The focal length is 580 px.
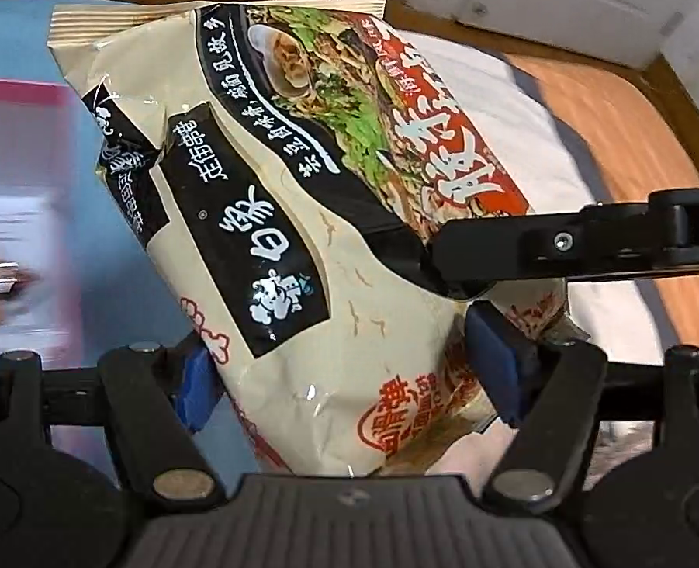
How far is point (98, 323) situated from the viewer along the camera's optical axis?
12.79 inches

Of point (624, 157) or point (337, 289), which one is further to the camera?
point (624, 157)

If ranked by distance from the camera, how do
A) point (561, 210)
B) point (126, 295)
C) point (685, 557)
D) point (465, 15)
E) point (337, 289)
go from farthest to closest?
point (465, 15), point (561, 210), point (126, 295), point (337, 289), point (685, 557)

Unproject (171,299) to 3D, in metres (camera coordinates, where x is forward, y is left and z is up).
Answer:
(0.350, 0.110, -0.012)

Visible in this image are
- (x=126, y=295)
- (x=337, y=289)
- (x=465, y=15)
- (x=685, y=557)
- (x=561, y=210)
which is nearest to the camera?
(x=685, y=557)

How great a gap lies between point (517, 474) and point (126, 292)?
317mm

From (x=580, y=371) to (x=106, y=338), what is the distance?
293mm

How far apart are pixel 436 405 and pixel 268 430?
0.04 m

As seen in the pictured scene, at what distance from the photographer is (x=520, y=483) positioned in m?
0.06

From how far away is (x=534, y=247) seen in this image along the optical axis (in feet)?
0.45

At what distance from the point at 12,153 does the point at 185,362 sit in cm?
26.3

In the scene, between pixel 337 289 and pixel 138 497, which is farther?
pixel 337 289

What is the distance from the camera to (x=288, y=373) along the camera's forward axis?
12.7 centimetres

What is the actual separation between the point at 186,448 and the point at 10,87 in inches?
10.56

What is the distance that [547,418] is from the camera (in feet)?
0.26

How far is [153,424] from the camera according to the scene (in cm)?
7.8

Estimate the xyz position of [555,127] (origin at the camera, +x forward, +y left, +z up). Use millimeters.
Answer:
(579, -221, 161)

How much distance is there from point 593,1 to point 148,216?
1.72 metres

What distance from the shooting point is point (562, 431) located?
0.245 feet

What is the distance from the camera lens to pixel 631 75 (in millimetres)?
1771

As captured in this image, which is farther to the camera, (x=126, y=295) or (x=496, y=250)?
(x=126, y=295)

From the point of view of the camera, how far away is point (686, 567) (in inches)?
1.85

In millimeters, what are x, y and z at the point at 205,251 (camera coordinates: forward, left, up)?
(132, 33, 7)
